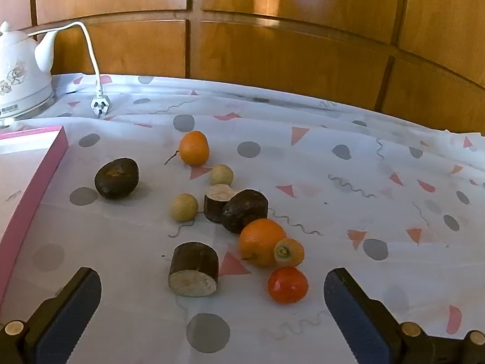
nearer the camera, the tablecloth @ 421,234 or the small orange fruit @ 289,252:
The small orange fruit
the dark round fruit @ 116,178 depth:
26.4 cm
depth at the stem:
32.9 cm
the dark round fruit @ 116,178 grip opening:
4.7 cm
